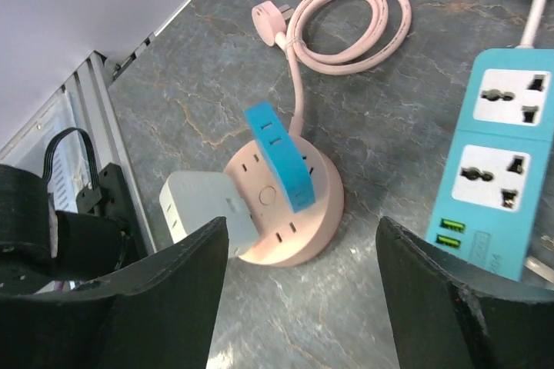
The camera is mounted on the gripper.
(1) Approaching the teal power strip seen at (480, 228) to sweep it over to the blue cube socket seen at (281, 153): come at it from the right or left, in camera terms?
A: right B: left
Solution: A
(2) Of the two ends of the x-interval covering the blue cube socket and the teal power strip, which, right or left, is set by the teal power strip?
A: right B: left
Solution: A
